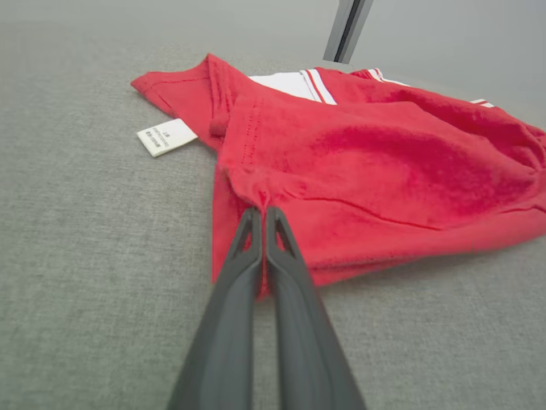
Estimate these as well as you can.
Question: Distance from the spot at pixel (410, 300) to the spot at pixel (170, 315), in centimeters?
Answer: roughly 11.8 cm

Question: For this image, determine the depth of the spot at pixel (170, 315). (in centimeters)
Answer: Depth: 12.1 cm.

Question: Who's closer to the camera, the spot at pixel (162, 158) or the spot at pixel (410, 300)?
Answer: Looks like the spot at pixel (410, 300).

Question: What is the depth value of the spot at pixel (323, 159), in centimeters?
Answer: Its depth is about 17.6 cm.

